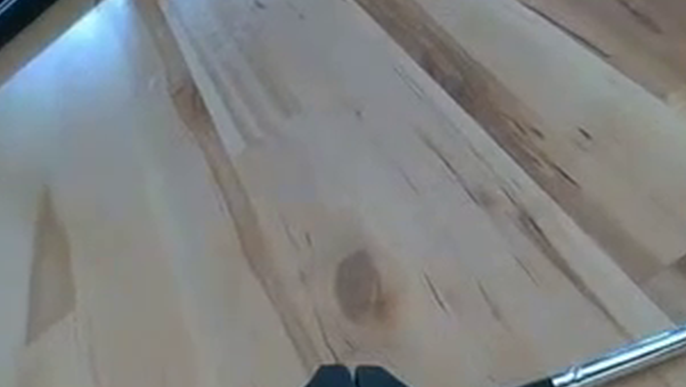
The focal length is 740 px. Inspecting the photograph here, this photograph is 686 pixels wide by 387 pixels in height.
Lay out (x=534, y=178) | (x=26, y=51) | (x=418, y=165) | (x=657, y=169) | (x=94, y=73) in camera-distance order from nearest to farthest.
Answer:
(x=657, y=169) → (x=534, y=178) → (x=418, y=165) → (x=94, y=73) → (x=26, y=51)

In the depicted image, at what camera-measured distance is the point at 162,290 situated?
29.9 cm

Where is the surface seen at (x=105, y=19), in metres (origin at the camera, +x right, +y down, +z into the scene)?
(-0.165, -0.120, 0.515)

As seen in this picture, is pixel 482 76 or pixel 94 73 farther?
pixel 94 73

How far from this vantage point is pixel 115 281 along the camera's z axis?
319 mm

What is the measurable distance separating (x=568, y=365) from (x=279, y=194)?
142mm

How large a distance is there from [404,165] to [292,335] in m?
0.075

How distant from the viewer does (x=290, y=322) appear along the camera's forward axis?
0.253 meters

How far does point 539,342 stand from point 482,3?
6.27 inches

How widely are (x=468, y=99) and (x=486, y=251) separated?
0.071m

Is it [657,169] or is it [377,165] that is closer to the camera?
[657,169]

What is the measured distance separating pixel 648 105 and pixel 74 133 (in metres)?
0.319

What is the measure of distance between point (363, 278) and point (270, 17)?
0.636ft

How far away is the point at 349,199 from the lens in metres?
0.278

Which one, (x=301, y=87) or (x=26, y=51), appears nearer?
(x=301, y=87)

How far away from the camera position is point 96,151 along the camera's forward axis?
0.402m

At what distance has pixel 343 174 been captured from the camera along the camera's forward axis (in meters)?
0.288

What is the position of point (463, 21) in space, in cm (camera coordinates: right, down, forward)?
(4.8, -6.8, 31.0)

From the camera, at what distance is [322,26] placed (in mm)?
363

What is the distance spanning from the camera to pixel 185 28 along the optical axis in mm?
438

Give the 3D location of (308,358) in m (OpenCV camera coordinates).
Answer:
(-0.011, 0.054, 0.239)

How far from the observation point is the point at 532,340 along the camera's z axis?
8.05 inches

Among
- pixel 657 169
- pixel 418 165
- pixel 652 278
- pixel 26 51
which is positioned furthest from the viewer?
pixel 26 51
